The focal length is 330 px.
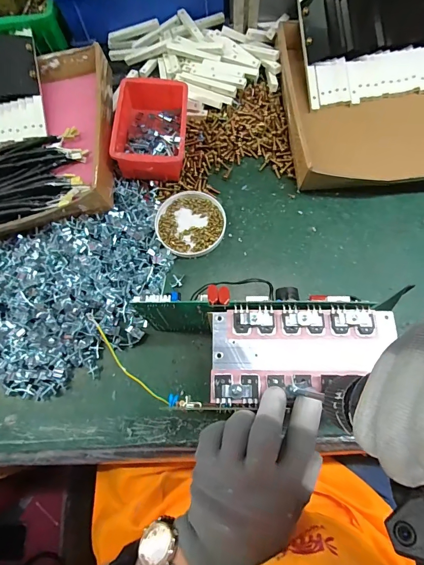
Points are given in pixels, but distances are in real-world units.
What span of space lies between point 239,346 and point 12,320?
30.5cm

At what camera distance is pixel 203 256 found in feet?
1.52

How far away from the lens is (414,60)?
0.53m

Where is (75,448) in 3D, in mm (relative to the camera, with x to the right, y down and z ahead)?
(-165, 201, 401)

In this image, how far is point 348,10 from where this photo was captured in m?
0.53

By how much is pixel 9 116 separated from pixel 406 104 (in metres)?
0.64

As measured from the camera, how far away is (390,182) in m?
0.45

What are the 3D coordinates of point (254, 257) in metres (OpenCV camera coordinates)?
(0.059, -0.034, 0.461)

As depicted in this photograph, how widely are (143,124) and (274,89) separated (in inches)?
8.51

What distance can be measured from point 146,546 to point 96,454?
16.2cm

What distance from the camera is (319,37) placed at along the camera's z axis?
0.52 metres

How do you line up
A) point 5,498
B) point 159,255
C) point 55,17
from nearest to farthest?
point 159,255 → point 55,17 → point 5,498

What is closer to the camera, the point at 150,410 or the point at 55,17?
the point at 150,410

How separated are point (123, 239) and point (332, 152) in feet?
1.08

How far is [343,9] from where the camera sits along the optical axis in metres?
0.53

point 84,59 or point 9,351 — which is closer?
point 9,351

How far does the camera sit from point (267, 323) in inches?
12.32

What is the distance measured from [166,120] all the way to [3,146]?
0.866 feet

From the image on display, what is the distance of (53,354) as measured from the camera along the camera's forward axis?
0.42m

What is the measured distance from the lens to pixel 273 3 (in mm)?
591

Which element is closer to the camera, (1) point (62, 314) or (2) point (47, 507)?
(1) point (62, 314)

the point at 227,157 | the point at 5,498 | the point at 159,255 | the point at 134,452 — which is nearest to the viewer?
the point at 134,452

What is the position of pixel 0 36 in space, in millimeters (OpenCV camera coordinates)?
(-351, -409, 548)
